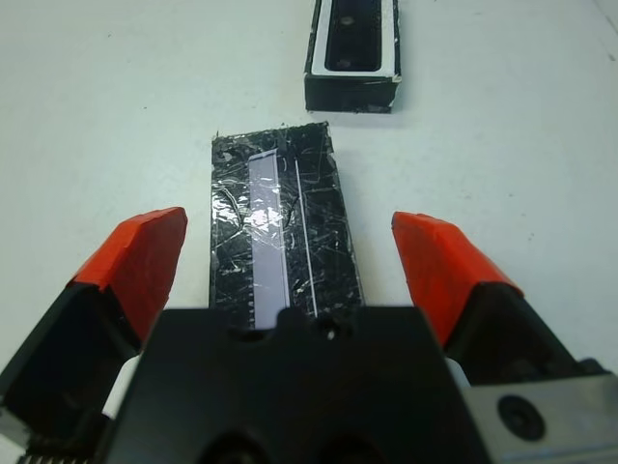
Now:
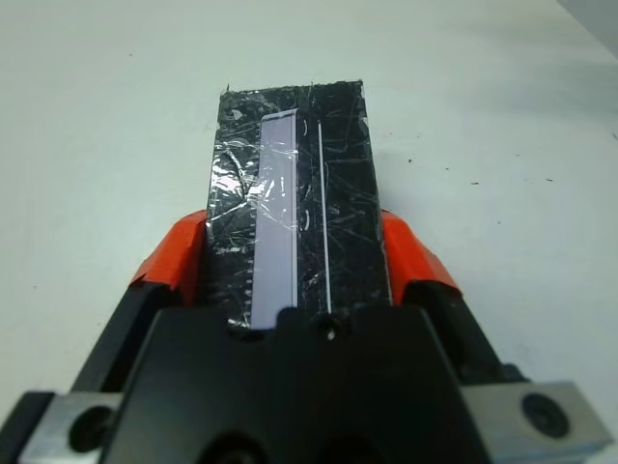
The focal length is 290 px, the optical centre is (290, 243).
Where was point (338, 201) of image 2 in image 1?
moved
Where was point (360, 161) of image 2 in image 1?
moved
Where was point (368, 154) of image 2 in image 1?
moved
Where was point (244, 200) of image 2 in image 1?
moved
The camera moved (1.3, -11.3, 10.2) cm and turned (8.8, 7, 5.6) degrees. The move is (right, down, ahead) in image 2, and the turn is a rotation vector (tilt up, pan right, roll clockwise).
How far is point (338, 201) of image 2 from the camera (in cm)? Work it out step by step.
In image 1: it moved, so can't triangulate
Depth ≈ 10.6 cm
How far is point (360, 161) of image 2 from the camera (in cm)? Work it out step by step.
In image 1: it moved, so can't triangulate
Depth ≈ 11.1 cm
